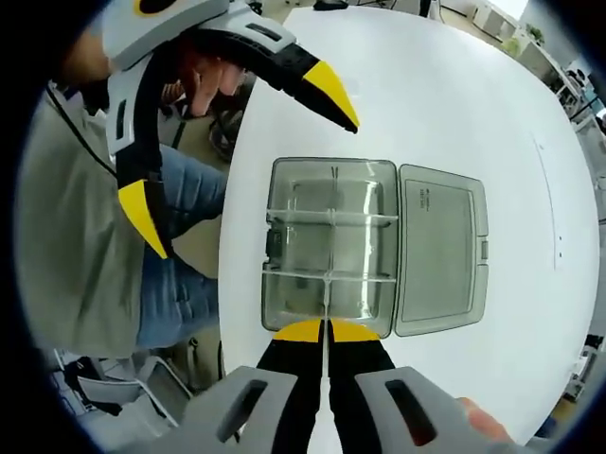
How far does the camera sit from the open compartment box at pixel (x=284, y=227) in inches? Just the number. 8.4
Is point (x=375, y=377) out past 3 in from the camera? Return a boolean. false
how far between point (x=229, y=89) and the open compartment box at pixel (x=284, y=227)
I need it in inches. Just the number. 5.8
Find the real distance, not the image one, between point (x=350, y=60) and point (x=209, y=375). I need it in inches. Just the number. 60.4
